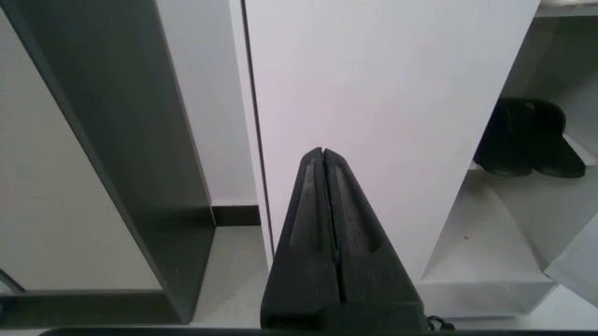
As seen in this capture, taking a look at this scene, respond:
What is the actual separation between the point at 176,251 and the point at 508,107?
684mm

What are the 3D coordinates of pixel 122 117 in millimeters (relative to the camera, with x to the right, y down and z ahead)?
(-244, -83, 451)

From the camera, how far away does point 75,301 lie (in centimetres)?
69.6

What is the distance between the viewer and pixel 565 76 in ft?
1.772

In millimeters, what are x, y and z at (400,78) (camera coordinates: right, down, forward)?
(113, -101, 327)

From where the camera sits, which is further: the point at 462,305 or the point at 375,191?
the point at 462,305

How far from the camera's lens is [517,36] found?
0.298 m

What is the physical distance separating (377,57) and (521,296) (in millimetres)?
612

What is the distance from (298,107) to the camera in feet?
1.152

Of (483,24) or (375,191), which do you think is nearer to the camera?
(483,24)

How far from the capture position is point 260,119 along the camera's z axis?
1.186 feet

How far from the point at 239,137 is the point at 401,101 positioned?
46.3 cm

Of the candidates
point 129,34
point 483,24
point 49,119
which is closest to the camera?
point 483,24

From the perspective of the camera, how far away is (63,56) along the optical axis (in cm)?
34.1

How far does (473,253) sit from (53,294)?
2.734 ft

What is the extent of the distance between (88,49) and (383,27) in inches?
13.51

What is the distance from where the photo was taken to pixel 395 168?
1.332ft

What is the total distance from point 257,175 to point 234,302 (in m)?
0.460

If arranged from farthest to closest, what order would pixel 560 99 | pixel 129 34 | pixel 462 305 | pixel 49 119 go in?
pixel 462 305 → pixel 560 99 → pixel 129 34 → pixel 49 119

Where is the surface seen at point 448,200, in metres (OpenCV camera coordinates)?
(0.220, 0.036, 0.438)

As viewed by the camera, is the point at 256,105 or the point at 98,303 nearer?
the point at 256,105

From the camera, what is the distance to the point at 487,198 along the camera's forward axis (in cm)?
72.7

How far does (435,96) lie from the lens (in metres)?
0.340
